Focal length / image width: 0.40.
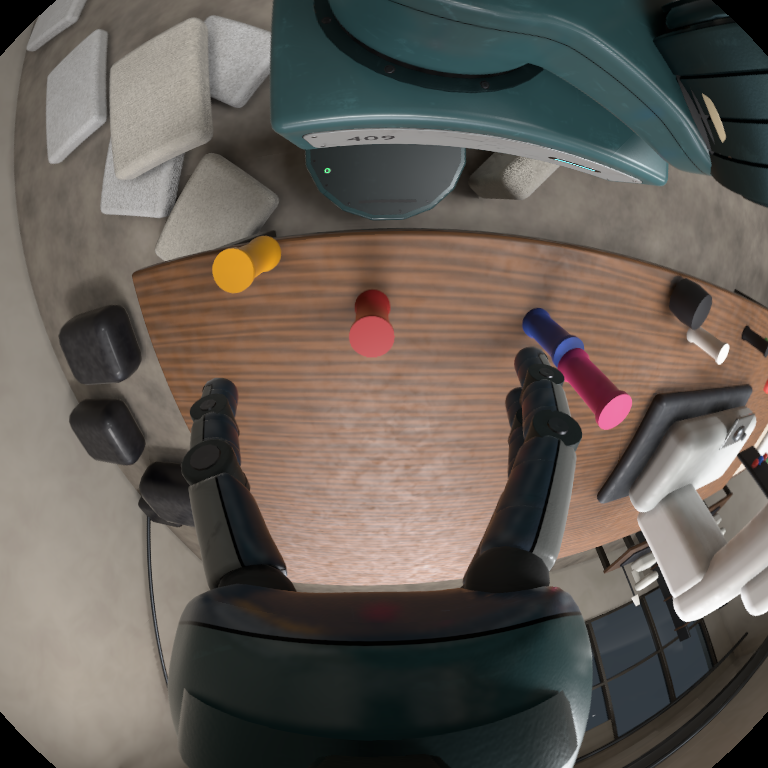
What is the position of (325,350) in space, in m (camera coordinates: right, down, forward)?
(-0.110, -0.063, 0.563)

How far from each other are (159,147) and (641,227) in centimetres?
219.4

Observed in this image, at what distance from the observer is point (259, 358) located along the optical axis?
567 mm

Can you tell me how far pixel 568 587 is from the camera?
3.292 m

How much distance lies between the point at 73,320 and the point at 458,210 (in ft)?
6.717

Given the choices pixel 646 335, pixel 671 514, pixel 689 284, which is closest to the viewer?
pixel 689 284

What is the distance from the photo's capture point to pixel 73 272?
1041 millimetres

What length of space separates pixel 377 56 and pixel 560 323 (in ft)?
1.888

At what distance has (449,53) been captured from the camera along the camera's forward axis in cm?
7.5

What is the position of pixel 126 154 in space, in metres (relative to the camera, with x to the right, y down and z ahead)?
(-0.973, -0.867, 0.609)

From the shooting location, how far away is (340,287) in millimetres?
496

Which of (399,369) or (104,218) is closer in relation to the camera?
(399,369)

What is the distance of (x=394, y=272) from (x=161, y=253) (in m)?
1.173

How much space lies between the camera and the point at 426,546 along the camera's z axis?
102.5cm

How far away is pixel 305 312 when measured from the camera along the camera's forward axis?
519mm

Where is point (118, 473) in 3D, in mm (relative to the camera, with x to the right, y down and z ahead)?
(-2453, 827, 1967)

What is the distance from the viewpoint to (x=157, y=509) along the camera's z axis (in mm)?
1688

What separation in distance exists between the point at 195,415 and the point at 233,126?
1.404 meters

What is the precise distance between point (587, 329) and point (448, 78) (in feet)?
1.969

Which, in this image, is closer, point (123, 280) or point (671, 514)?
point (671, 514)

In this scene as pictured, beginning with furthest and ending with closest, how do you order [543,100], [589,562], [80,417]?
[589,562], [80,417], [543,100]

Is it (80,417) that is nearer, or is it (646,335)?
(646,335)

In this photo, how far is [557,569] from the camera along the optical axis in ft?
11.738
